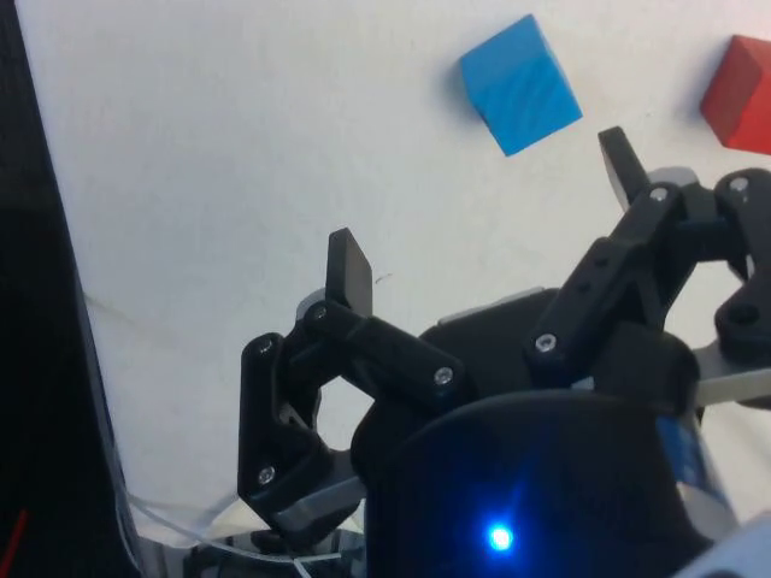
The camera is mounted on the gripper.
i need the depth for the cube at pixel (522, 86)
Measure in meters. 0.408 m
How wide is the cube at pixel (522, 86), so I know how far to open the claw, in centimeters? 5.0 cm
